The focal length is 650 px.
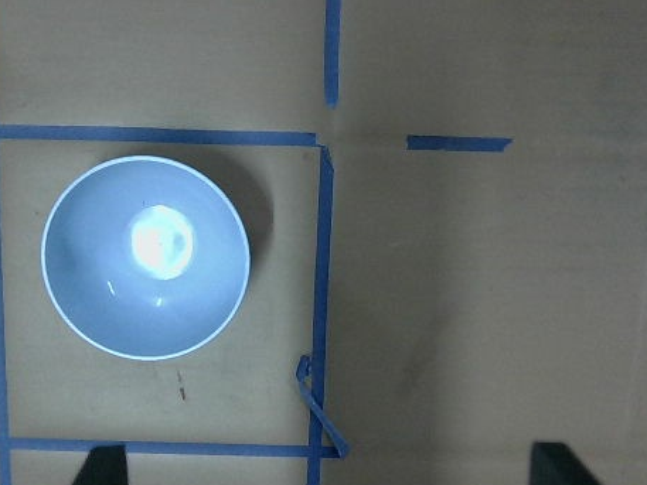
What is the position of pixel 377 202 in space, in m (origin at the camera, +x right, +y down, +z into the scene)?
(0.039, -0.029, 0.474)

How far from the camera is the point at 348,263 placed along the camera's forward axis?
1.586 feet

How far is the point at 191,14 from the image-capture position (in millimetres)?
437

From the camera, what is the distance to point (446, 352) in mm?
502

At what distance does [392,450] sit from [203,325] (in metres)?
0.183

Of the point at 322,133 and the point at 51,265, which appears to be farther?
the point at 322,133

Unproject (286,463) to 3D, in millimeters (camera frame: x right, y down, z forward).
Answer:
(-29, 171, 516)

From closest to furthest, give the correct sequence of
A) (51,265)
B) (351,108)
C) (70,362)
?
(51,265) < (351,108) < (70,362)

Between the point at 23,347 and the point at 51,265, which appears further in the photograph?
the point at 23,347

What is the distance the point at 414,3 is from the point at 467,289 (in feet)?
0.682

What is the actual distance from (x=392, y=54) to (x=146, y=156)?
7.17 inches

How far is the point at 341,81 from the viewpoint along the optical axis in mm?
453

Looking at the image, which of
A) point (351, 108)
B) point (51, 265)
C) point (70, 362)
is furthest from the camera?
point (70, 362)

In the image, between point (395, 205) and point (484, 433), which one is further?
point (484, 433)

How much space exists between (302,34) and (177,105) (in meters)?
0.100

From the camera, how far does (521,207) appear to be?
1.572 feet

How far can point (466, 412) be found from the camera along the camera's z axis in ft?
1.684

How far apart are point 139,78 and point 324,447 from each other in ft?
1.015

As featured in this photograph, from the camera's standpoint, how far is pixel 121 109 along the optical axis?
45.1 centimetres

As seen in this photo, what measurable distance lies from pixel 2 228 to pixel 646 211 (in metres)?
0.466

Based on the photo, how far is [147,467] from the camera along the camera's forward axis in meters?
0.511

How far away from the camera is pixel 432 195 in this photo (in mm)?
474

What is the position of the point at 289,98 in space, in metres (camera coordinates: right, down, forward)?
(-0.024, -0.101, 0.454)
